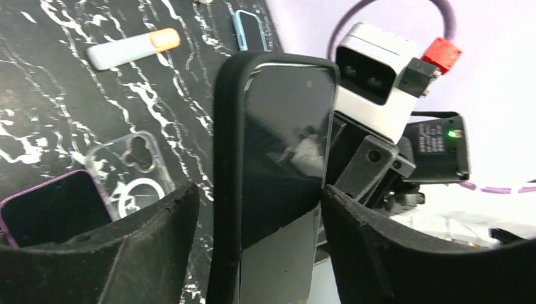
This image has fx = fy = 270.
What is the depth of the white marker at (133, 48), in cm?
28.1
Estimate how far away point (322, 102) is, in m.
0.114
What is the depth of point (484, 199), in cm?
30.8
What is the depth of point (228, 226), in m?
0.093
